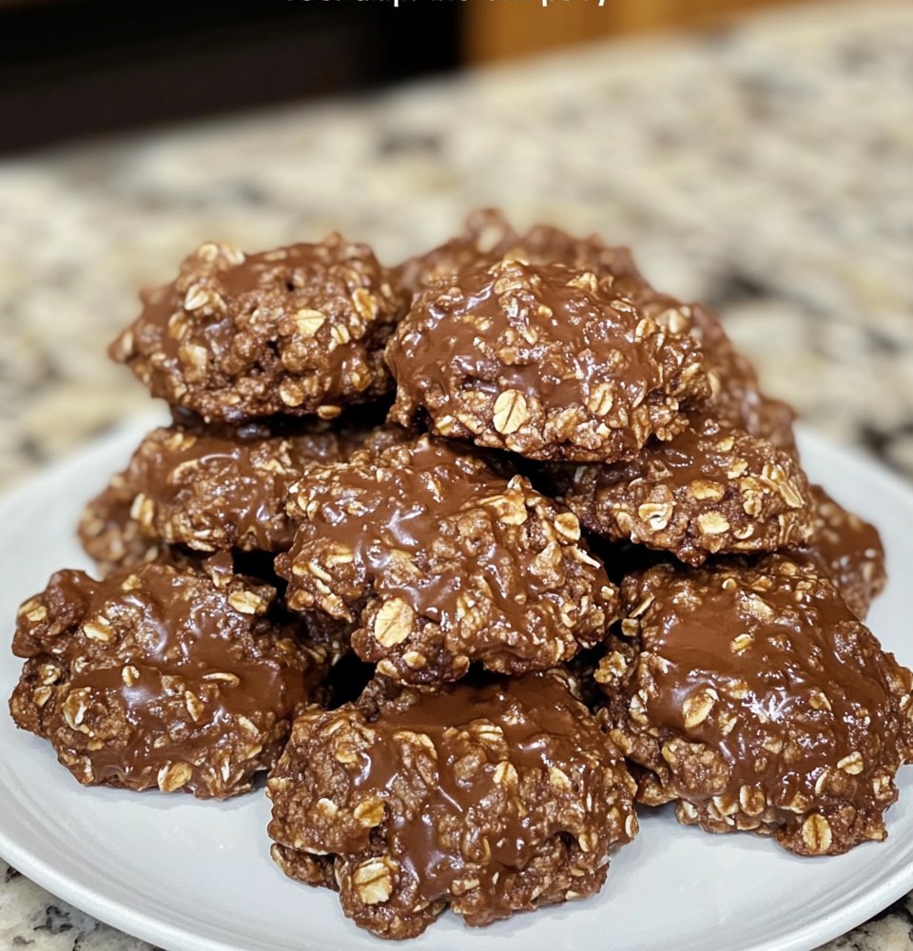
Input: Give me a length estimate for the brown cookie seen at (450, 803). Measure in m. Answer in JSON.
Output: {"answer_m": 0.062}
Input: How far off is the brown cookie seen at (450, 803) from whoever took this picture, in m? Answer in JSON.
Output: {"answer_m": 0.354}
